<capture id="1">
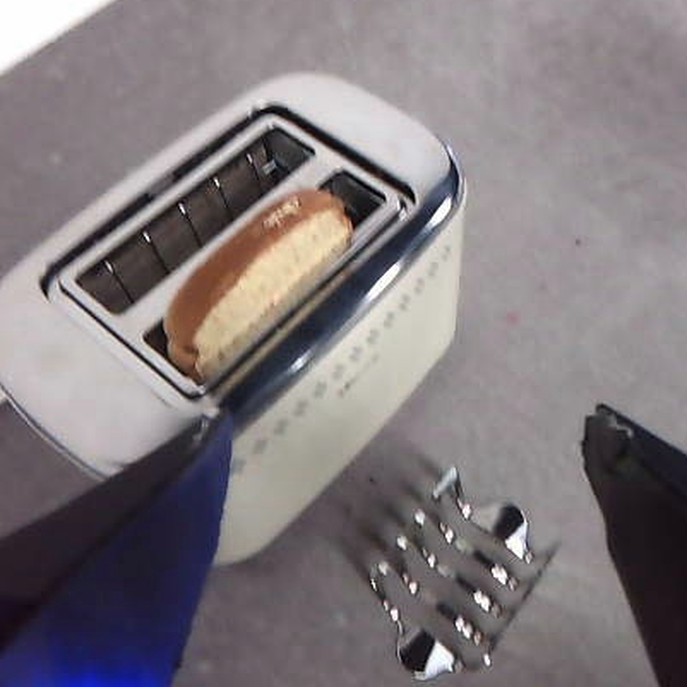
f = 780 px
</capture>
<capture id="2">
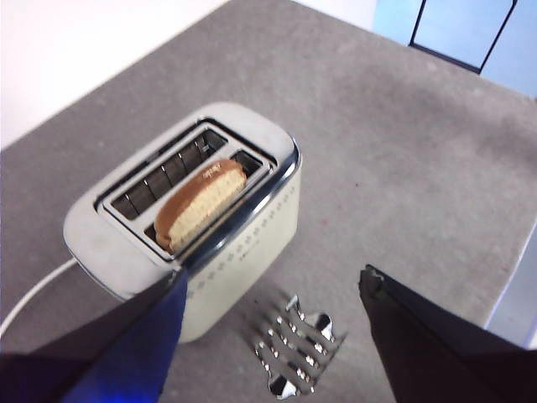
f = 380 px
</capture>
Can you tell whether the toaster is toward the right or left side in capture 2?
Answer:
left
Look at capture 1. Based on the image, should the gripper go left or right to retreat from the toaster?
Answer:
right
